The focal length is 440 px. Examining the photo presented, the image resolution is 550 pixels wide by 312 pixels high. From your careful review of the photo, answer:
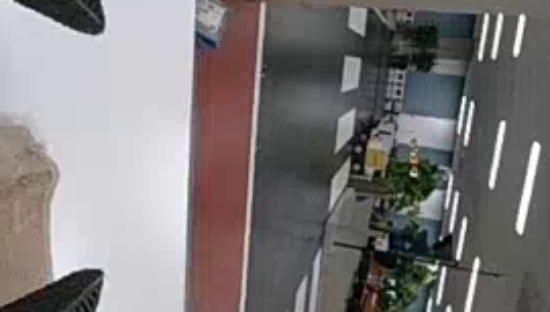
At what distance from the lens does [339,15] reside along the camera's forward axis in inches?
226.75

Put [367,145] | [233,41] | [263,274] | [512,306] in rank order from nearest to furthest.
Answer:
1. [233,41]
2. [263,274]
3. [512,306]
4. [367,145]

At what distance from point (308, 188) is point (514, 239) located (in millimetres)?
3253

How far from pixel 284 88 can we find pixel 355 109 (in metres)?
4.968

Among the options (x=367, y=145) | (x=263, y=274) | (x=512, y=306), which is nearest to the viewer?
(x=263, y=274)

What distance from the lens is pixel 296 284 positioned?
5.428m

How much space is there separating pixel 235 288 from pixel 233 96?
4.749 feet

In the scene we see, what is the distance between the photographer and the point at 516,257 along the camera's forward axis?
5.989 meters

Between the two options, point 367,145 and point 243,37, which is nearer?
point 243,37

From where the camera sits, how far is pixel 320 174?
6068mm

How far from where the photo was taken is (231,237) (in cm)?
302.7

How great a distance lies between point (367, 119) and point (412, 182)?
236.6 centimetres

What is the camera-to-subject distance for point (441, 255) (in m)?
6.404

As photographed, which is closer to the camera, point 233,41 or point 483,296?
point 233,41

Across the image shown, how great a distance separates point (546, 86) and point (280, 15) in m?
4.227

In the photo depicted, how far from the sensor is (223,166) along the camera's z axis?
2.721 m

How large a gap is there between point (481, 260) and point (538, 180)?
123.90 inches

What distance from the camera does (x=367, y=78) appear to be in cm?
972.3

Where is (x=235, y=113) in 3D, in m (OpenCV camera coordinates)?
(-0.249, -0.271, 2.795)

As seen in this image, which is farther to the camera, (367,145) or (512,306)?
(367,145)

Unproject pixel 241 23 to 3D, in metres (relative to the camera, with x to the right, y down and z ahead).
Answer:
(-0.203, -0.808, 2.683)

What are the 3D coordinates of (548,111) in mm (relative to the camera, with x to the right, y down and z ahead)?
(3474, -569, 5495)

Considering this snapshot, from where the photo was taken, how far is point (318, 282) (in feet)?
22.779
